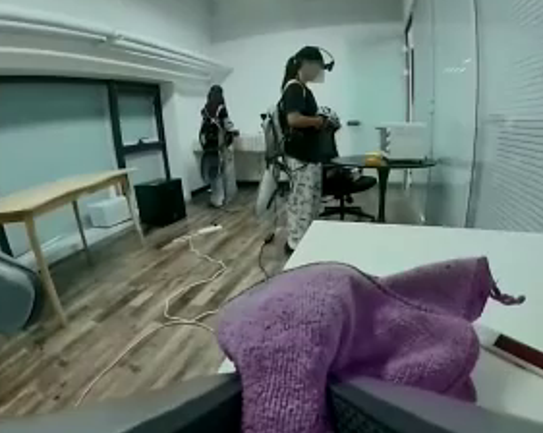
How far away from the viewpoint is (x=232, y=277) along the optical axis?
2.071 m

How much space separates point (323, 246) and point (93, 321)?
172.9cm

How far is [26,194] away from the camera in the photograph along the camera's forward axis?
5.899 feet

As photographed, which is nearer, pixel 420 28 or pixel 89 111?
pixel 420 28

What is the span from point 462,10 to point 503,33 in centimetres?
57.4

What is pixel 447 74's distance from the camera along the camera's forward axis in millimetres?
1628

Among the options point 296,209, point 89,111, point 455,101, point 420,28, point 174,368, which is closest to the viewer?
point 174,368

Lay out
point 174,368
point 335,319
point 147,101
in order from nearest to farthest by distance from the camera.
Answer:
1. point 335,319
2. point 174,368
3. point 147,101

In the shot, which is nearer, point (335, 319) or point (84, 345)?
point (335, 319)

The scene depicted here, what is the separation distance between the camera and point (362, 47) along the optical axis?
3760 mm

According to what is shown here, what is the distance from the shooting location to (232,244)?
2.656 m

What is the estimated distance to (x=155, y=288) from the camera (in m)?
1.954

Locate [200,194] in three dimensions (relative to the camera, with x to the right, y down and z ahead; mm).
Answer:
(-1174, -366, 4724)

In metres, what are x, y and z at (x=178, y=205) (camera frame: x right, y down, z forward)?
(-1.128, -0.131, 3.471)

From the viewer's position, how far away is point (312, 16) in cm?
385.0

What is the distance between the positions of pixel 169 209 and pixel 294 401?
349.3cm

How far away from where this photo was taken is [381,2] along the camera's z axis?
3475 mm

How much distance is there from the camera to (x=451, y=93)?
155.3 centimetres

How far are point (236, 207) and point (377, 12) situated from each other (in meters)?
3.428

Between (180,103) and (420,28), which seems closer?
(420,28)

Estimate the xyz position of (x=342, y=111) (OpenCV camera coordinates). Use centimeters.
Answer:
(104.7, -156.5, 411.1)

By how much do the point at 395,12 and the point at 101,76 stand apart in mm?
3917

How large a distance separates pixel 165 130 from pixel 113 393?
3873 millimetres
